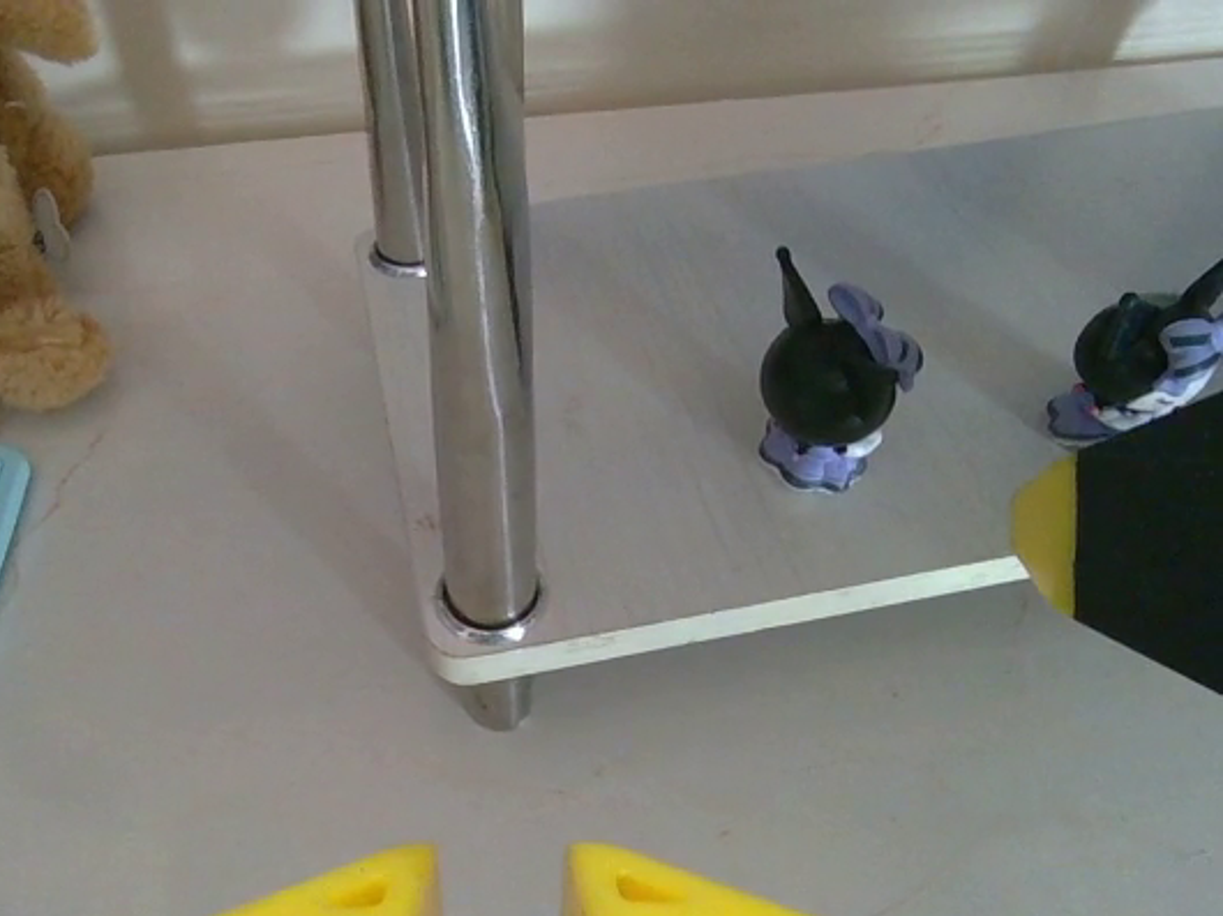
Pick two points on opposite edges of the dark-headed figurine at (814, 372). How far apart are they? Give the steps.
True size ≈ 5.3 cm
Edges: (766, 460), (860, 291)
Size in the image = √((860 − 766)² + (460 − 291)²) = 193 px
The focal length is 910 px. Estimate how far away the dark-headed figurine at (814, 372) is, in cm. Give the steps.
Distance = focal length × true size ÷ size in the image = 910 × 5.3 ÷ 193 = 25.0 cm
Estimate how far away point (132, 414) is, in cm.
39.0
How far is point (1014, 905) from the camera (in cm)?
26.2
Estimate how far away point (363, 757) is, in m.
0.295
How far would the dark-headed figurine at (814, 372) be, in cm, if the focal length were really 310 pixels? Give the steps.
Distance = focal length × true size ÷ size in the image = 310 × 5.3 ÷ 193 = 8.5 cm
